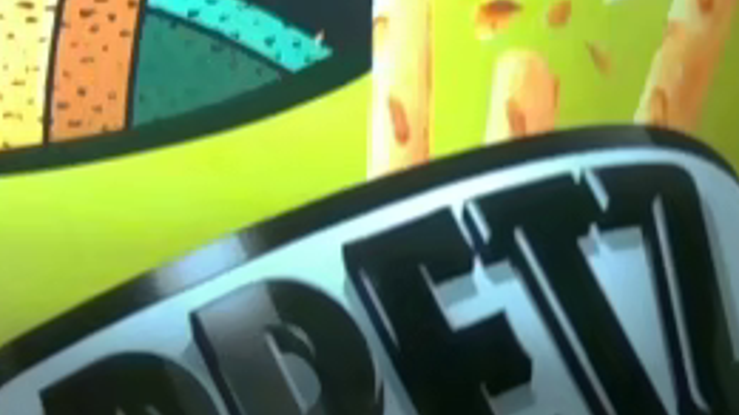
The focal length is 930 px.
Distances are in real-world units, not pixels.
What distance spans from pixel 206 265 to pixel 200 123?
0.038 feet

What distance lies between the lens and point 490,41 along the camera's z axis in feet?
0.244

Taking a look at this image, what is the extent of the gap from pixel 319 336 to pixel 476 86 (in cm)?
2.3

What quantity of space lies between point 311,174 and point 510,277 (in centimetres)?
1.8

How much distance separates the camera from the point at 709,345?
0.069 meters

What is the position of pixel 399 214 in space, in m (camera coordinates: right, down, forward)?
(0.003, 0.001, 0.074)

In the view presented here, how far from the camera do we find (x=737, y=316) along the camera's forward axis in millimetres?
69

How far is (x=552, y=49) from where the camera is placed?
0.240ft

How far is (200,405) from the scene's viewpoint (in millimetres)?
76

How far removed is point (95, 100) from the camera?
80mm

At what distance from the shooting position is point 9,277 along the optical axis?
0.262ft

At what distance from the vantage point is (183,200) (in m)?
0.078

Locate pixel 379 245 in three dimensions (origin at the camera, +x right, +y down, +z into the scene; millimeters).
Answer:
(1, 3, 74)

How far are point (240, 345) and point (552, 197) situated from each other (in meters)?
0.027

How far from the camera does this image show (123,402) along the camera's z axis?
0.077 m

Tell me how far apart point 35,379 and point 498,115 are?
0.139ft

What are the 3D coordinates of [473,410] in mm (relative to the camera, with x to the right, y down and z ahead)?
(8, 16, 71)
